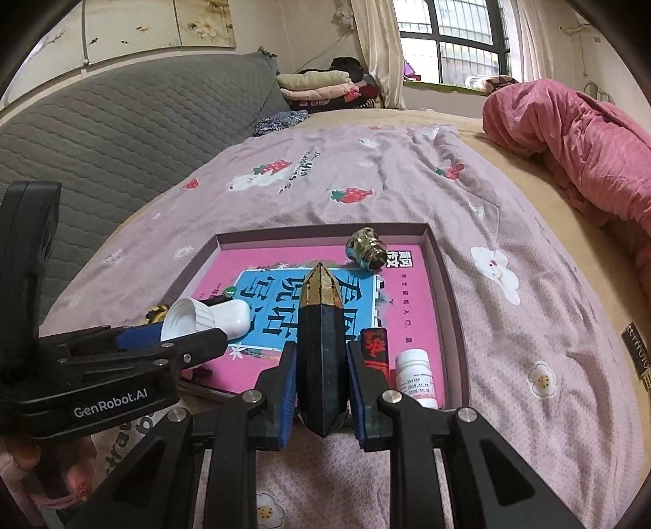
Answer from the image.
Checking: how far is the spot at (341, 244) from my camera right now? 32.2 centimeters
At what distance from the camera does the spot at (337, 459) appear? 14.4 centimeters
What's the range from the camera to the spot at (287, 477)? 14.0 centimeters
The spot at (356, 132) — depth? 68.9 centimeters
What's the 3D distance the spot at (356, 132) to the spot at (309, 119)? 78.5 centimeters
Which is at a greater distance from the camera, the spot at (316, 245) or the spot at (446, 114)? the spot at (446, 114)
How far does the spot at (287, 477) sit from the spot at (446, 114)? 168.5 centimeters
